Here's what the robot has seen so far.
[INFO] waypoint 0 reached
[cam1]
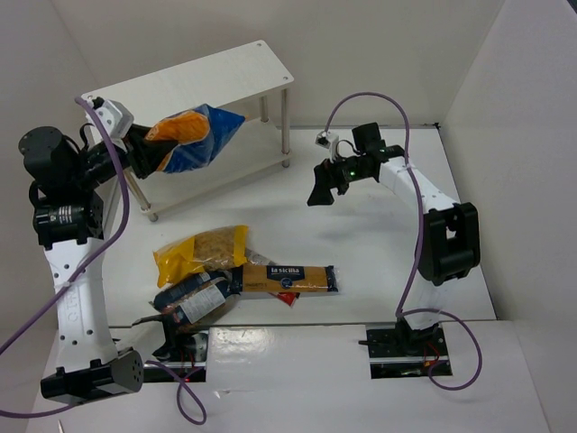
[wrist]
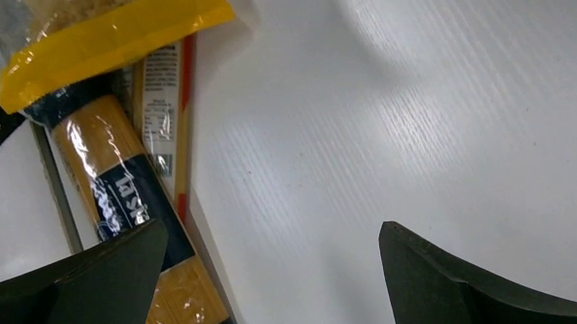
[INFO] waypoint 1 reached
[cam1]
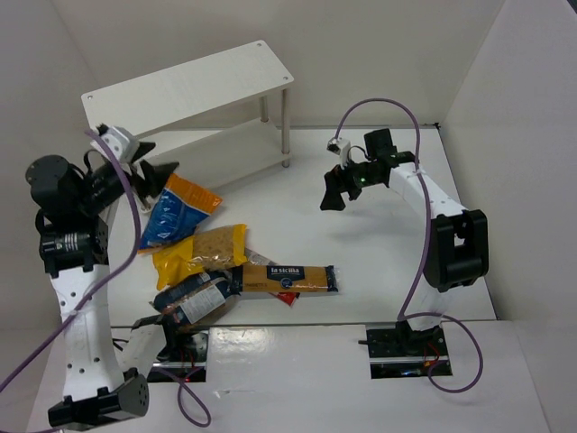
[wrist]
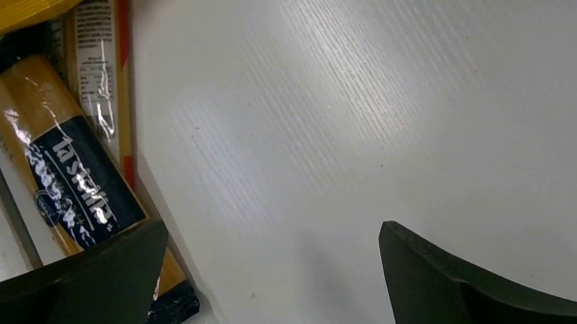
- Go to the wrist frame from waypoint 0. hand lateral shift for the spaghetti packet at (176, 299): 8.7 cm to the left.
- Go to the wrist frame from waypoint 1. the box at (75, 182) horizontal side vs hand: Left.
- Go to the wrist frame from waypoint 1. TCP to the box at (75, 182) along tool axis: 11.2 cm.
